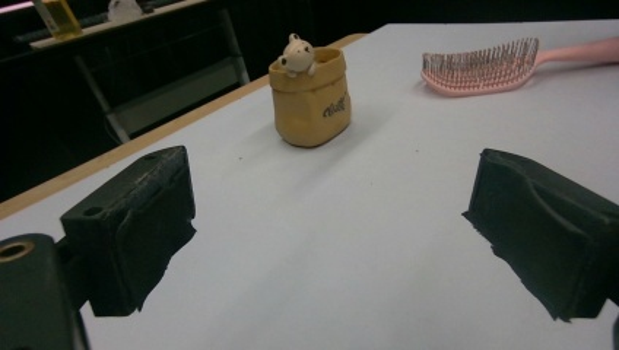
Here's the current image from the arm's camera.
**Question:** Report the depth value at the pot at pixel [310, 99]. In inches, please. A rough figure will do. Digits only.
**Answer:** 12

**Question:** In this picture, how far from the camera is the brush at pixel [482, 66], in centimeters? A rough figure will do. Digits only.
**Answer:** 37

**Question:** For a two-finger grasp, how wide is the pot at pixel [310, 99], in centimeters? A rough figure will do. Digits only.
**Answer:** 7

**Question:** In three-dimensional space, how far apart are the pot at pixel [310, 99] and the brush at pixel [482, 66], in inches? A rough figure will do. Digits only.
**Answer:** 9

